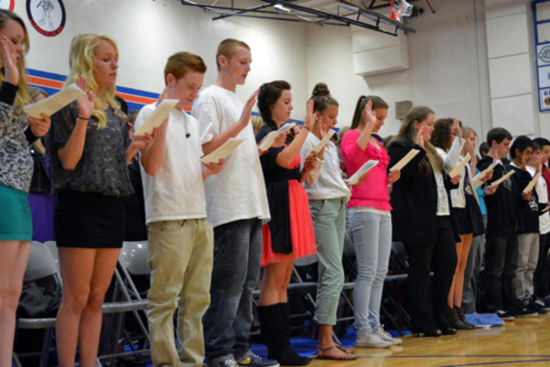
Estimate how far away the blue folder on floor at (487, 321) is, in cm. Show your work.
Endpoints: (467, 320), (502, 319)
Real span ≈ 26.9 cm
Span in the image = √((502 − 467)² + (320 − 319)²) = 35 px
Focal length ≈ 630 px
Distance = focal length × real span / span in the image = 630 × 26.9 / 35 = 484.2 cm
